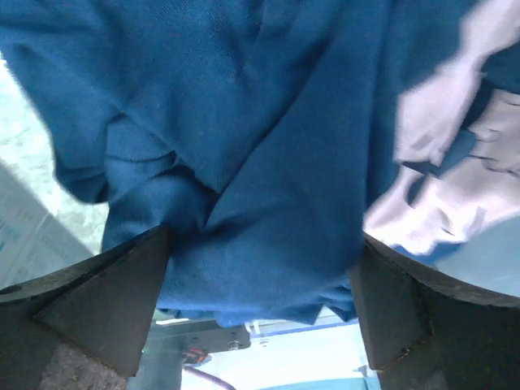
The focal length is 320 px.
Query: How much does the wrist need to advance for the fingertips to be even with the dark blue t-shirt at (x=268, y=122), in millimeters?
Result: 13mm more.
